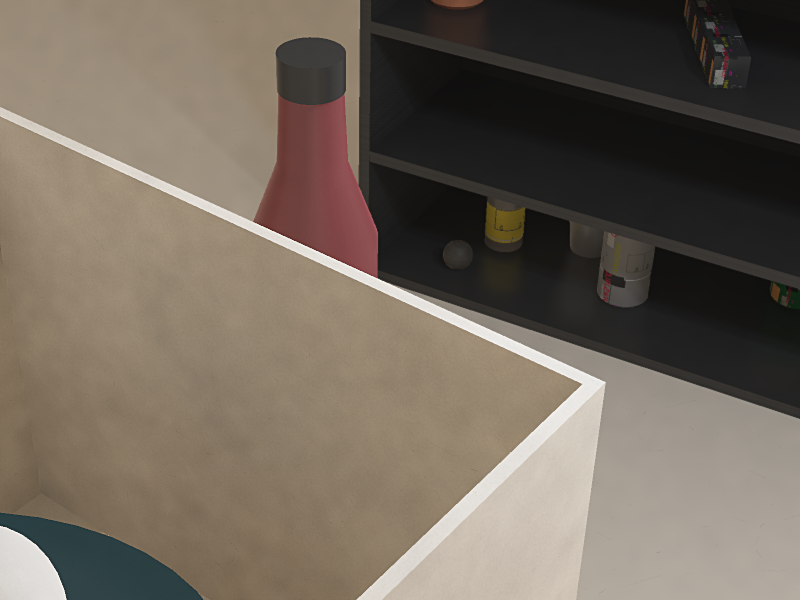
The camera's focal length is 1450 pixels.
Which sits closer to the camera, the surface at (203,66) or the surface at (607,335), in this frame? the surface at (607,335)
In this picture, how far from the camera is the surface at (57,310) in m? about 0.63 m
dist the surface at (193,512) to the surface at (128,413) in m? about 0.05 m
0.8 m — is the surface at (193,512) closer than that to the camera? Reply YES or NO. YES
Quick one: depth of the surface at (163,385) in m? about 0.61 m
